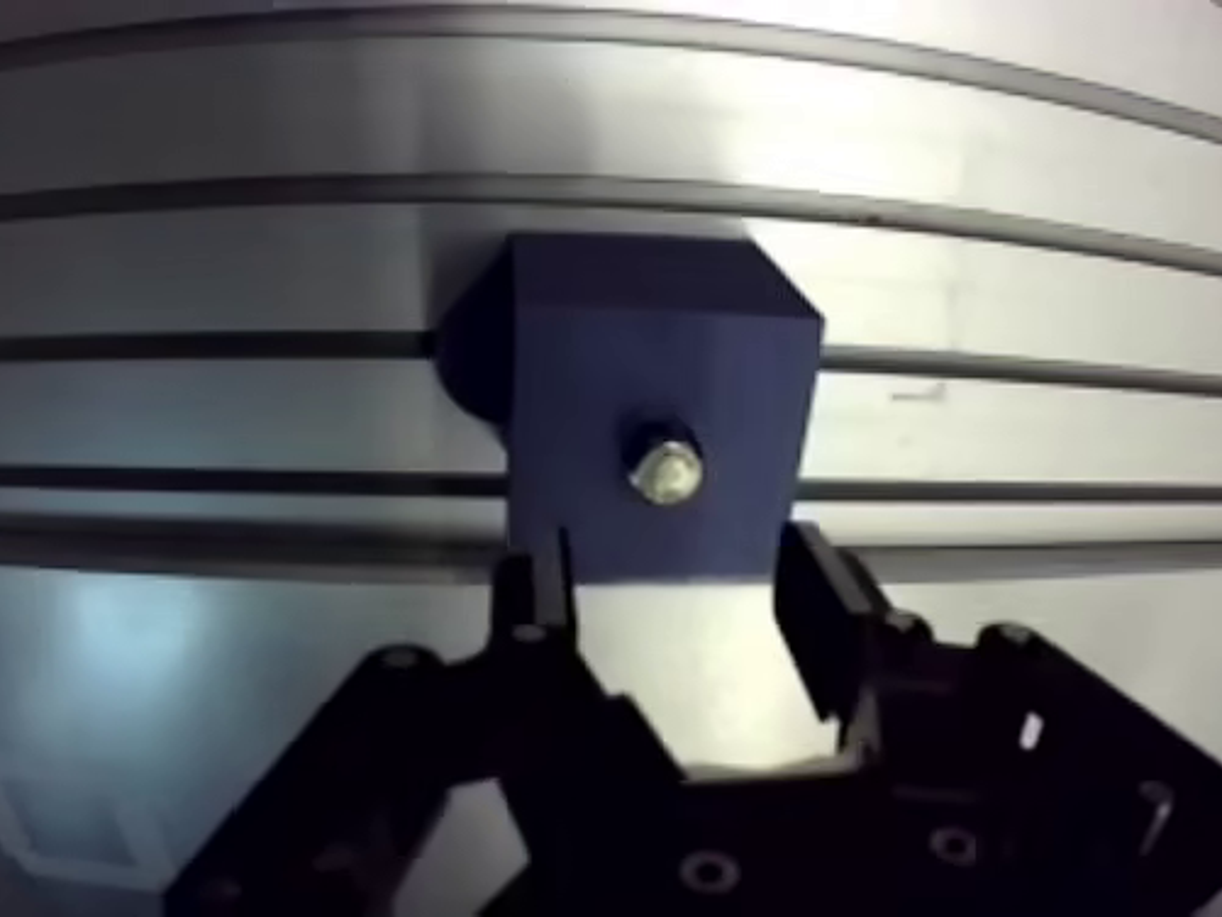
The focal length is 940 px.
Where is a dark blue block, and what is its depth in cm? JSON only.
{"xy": [662, 403], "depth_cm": 22.1}
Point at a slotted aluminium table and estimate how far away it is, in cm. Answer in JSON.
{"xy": [93, 267], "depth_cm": 27.2}
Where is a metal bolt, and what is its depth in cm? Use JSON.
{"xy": [662, 464], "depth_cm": 22.2}
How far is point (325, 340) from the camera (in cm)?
29.2
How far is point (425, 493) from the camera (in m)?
0.316
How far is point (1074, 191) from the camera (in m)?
0.261
